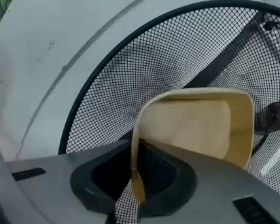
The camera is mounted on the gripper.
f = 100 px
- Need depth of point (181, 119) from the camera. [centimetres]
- 12.7 centimetres
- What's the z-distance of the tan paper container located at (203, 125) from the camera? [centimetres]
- 13.4 centimetres
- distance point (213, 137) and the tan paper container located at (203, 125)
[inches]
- 1.2 inches
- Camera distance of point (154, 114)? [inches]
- 4.7 inches
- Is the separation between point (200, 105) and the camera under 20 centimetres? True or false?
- True
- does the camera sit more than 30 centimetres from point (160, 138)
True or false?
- False
